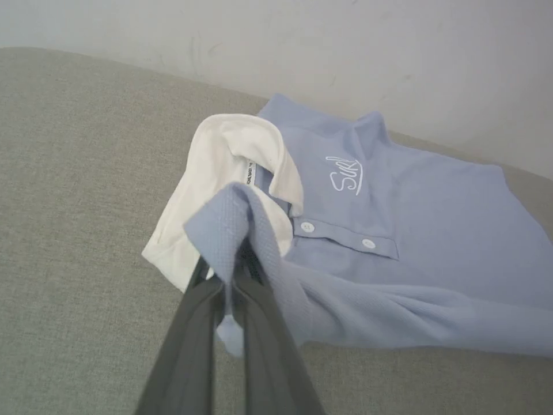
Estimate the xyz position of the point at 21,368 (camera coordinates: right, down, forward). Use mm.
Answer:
(-163, 105, 160)

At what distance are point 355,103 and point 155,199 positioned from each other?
19.17 inches

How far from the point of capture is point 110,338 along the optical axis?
0.608 feet

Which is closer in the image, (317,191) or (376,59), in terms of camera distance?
(317,191)

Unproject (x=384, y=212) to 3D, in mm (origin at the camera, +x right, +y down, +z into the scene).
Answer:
(118, 6, 332)

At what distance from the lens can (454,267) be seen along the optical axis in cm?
32.5

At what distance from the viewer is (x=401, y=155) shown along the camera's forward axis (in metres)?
0.435

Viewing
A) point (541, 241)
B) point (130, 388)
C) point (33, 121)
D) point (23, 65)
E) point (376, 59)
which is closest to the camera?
point (130, 388)

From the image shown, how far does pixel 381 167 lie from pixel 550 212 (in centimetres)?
31.2

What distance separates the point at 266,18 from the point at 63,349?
0.520 m

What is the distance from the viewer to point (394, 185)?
14.99 inches

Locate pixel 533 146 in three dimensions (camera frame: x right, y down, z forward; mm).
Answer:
(585, -139, 698)

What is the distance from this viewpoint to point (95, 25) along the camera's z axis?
45.9cm

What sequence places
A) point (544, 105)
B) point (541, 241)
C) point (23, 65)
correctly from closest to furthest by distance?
1. point (23, 65)
2. point (541, 241)
3. point (544, 105)

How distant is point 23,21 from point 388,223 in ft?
2.269

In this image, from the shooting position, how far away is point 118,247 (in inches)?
8.56

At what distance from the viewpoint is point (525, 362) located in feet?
0.968

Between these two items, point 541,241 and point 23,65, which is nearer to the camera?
point 23,65

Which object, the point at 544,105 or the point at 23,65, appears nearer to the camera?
the point at 23,65

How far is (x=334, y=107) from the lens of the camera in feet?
1.993

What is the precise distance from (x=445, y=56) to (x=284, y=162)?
448mm

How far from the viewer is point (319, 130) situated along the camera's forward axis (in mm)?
399

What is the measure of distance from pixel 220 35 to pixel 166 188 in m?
0.361
